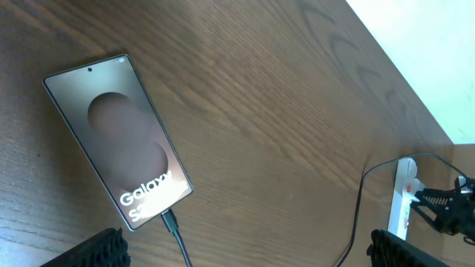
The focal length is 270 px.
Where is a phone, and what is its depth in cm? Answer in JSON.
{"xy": [97, 91], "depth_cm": 24.8}
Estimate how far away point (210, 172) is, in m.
0.34
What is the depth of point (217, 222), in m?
0.34
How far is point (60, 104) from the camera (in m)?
0.23
